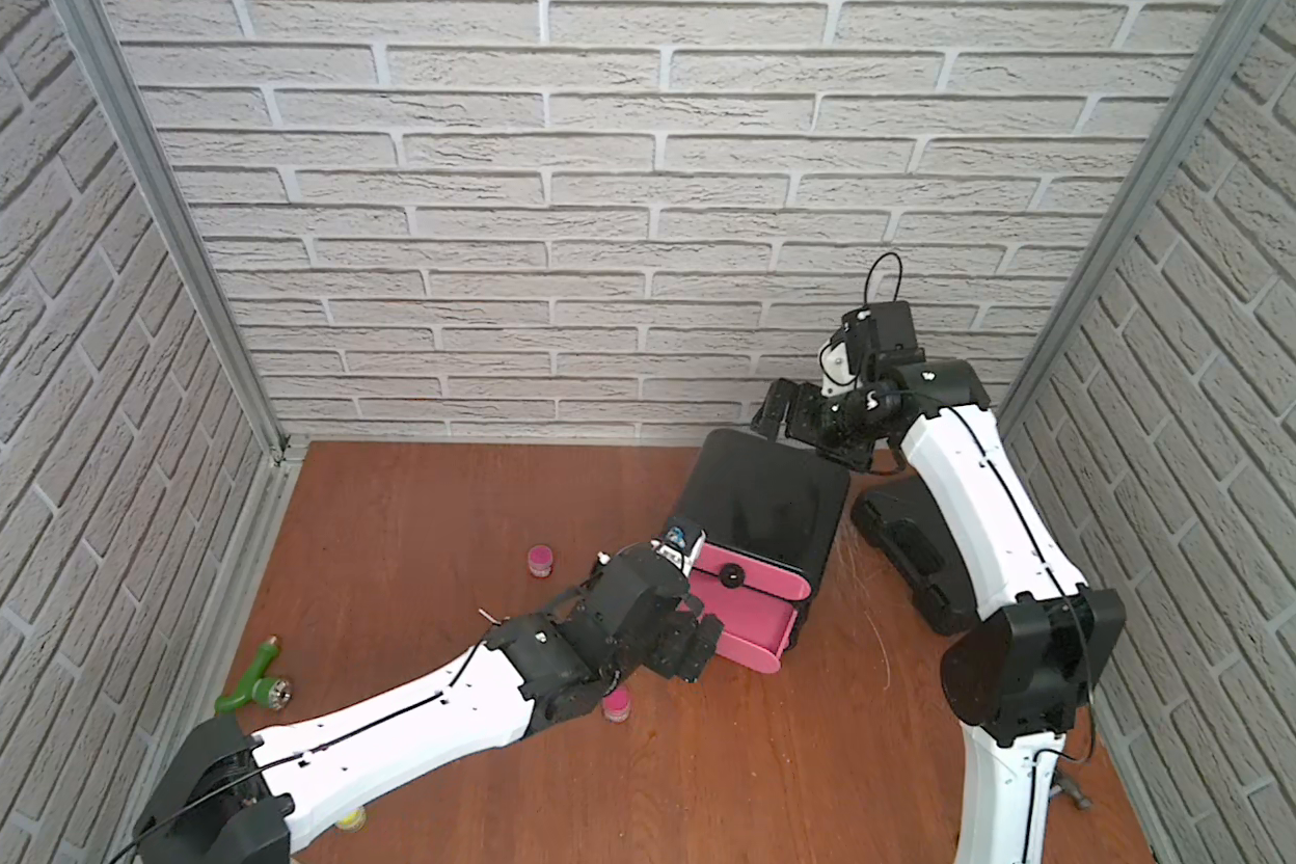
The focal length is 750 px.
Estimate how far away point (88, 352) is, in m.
0.810
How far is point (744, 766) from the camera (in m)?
0.903
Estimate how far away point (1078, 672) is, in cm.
56.4
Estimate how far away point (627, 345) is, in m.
1.126
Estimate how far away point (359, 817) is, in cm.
83.4
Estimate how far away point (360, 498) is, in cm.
116.4
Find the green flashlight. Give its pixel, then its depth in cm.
(257, 687), 92.4 cm
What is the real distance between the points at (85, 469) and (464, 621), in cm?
46.8
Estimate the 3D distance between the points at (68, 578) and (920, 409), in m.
0.848
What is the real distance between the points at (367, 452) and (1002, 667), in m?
0.980
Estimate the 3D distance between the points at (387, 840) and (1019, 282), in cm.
108.9
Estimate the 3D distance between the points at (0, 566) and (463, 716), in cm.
50.0
